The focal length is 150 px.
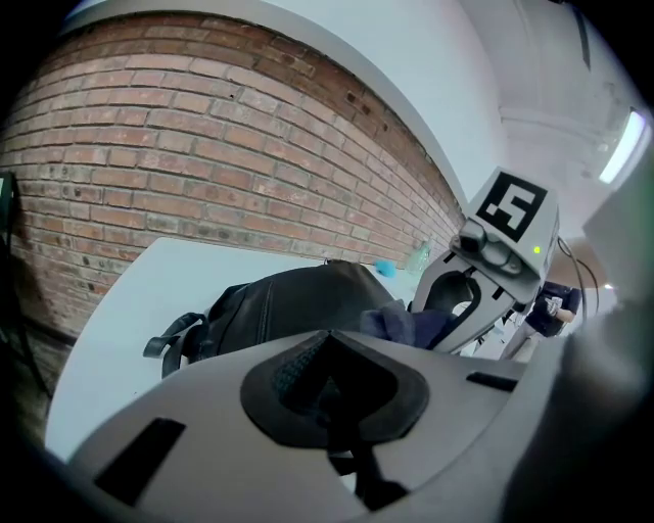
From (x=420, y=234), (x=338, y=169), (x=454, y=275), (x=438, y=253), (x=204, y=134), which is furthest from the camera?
(x=438, y=253)

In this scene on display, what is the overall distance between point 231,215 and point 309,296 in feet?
1.241

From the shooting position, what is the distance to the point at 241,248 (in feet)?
1.575

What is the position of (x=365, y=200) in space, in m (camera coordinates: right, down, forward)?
(0.164, -0.247, 0.631)

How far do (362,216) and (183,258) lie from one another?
0.653 m

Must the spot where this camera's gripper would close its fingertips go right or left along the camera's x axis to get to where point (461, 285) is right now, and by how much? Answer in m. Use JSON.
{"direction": "right", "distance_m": 0.144}

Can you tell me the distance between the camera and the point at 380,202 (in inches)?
26.55

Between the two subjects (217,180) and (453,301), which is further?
(217,180)

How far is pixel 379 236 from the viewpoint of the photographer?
30.37 inches

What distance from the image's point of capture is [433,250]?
46.90 inches

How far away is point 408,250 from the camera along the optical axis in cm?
97.4

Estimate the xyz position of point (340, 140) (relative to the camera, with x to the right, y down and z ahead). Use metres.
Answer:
(0.048, -0.414, 0.465)

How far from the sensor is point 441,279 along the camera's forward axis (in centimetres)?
15.0

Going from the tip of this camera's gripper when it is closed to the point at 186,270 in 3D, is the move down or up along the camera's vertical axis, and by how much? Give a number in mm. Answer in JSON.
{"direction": "up", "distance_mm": 25}

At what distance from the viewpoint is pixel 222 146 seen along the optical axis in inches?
12.69

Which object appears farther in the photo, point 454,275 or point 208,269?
point 208,269

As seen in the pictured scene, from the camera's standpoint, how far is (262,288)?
23.7 centimetres

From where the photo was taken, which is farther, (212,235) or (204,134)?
(212,235)

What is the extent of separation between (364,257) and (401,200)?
0.360 meters

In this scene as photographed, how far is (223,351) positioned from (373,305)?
0.667 ft

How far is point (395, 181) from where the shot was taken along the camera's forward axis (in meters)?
0.659

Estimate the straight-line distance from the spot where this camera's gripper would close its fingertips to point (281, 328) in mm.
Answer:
93

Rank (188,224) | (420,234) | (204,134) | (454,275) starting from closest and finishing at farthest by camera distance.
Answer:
1. (454,275)
2. (204,134)
3. (188,224)
4. (420,234)

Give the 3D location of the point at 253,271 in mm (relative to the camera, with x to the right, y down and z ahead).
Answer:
(-200, 37, 397)

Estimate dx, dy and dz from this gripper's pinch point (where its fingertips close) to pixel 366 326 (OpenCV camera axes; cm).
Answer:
(2.9, 1.1, 2.5)

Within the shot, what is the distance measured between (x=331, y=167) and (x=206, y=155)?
395 millimetres

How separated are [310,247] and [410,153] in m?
0.676
